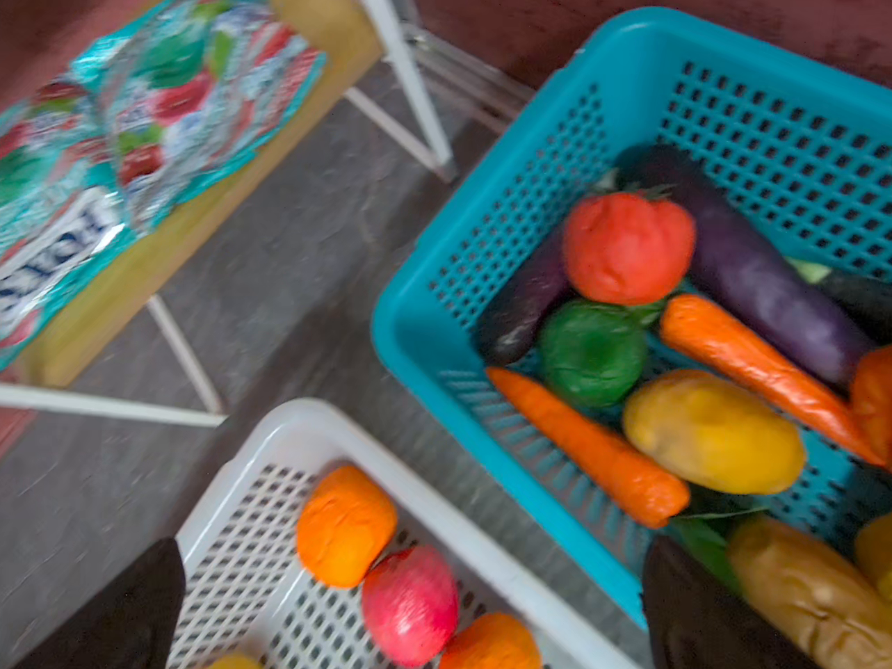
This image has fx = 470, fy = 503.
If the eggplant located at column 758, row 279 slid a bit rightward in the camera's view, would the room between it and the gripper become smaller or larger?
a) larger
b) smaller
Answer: a
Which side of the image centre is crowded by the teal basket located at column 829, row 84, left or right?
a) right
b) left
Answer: a
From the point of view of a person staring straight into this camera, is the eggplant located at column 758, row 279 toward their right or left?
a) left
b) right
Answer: a
